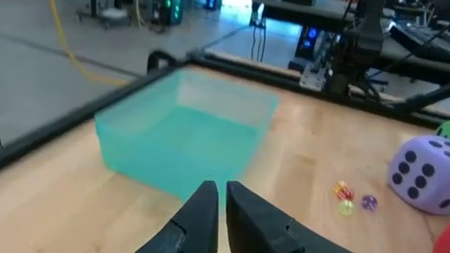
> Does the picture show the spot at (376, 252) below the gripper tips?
Yes.
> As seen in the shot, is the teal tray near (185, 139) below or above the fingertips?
Above.
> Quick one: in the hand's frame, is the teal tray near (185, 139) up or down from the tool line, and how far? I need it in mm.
112 millimeters down.
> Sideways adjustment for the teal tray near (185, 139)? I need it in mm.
22 millimeters left.
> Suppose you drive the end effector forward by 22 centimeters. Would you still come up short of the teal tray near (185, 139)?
Yes.
